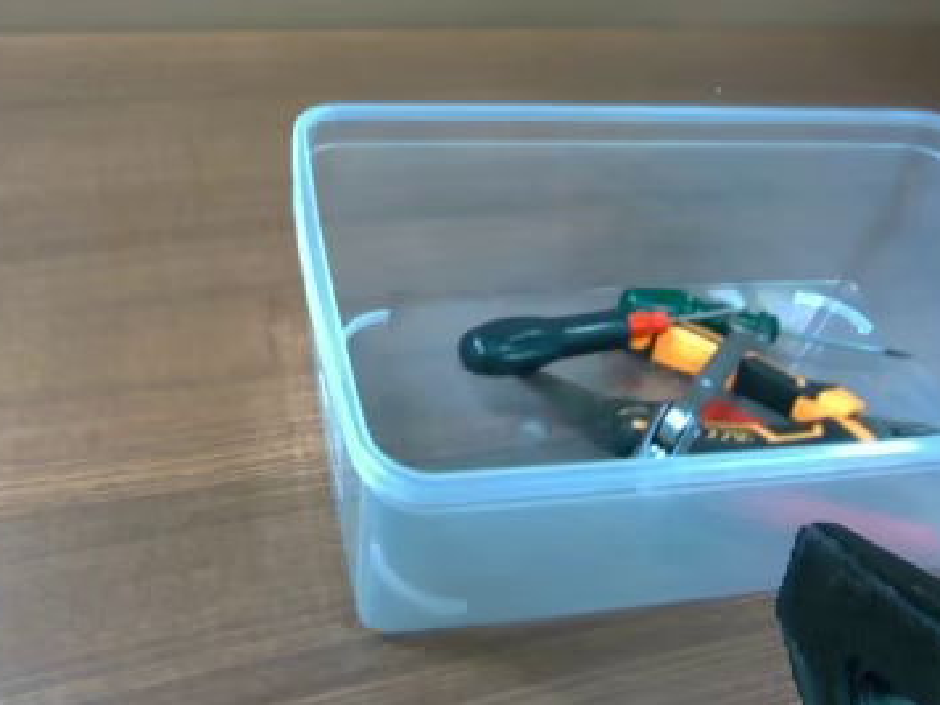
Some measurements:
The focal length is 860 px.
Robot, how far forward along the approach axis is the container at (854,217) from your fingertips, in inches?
12.4 inches
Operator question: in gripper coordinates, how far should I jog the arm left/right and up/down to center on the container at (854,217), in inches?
9.0 inches right and 3.6 inches down
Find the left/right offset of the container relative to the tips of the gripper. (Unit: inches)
9.0 inches right
